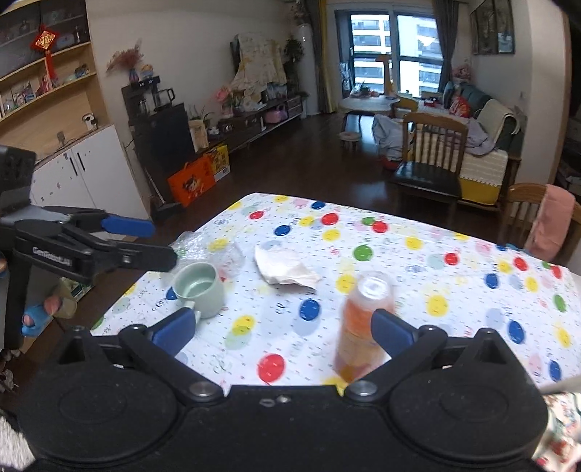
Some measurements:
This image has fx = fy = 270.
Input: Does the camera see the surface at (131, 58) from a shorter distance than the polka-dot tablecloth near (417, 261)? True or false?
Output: False.
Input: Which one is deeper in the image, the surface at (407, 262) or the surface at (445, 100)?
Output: The surface at (445, 100).
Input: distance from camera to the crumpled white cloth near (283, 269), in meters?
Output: 0.53 m.
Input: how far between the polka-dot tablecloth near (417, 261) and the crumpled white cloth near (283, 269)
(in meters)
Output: 0.28 m.
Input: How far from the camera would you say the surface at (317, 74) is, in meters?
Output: 3.97 m.
